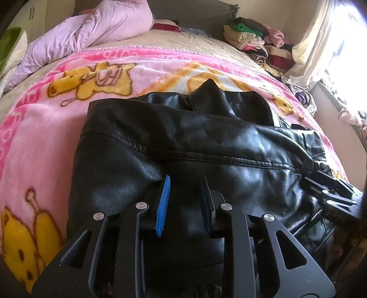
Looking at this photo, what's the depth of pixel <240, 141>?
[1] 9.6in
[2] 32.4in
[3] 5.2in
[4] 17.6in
[3]

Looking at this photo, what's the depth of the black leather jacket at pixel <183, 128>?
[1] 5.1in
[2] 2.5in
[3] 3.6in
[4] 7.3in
[1]

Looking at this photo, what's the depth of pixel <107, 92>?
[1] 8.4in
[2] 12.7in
[1]

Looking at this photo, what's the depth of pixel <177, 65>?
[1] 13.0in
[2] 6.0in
[1]

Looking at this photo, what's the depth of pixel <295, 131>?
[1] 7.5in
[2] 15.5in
[1]

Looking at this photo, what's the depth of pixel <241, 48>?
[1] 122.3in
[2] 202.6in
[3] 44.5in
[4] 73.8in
[3]

